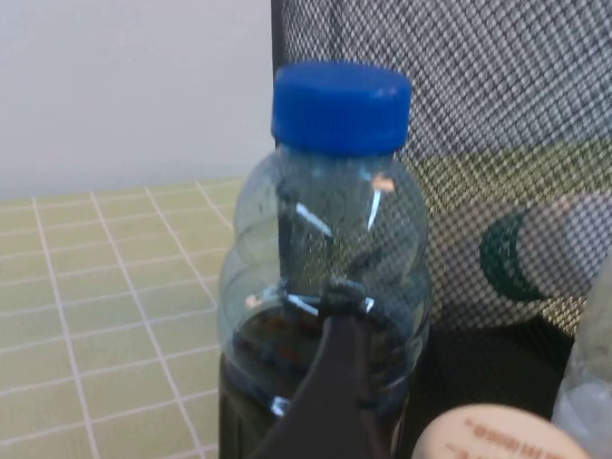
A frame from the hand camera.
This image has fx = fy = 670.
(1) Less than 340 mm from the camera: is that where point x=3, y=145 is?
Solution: no
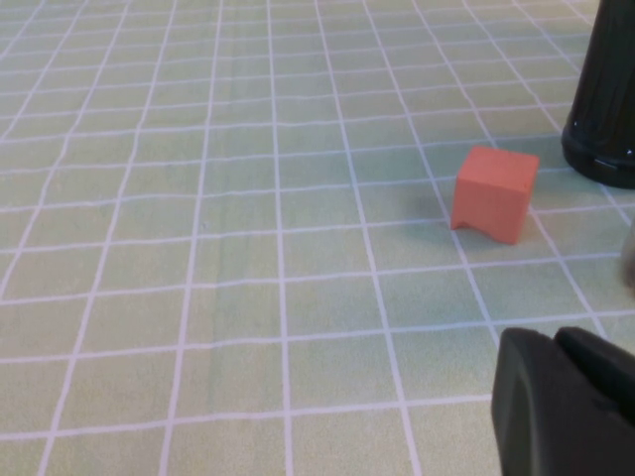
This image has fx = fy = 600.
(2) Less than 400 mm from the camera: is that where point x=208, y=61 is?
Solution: no
